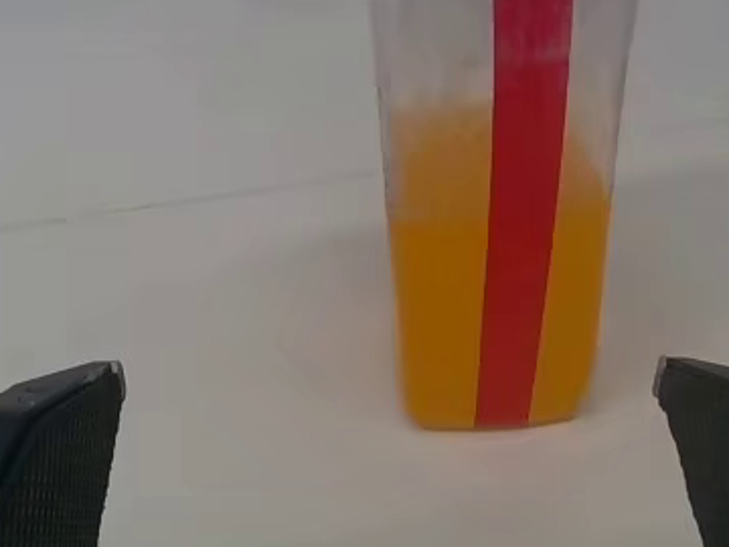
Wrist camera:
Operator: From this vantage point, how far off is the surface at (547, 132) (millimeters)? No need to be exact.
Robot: 144 millimeters
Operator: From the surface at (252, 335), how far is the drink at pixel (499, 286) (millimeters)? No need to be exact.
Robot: 74 millimeters
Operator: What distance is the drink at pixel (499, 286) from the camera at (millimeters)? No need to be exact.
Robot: 158 millimeters
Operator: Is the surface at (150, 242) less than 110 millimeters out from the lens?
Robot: No
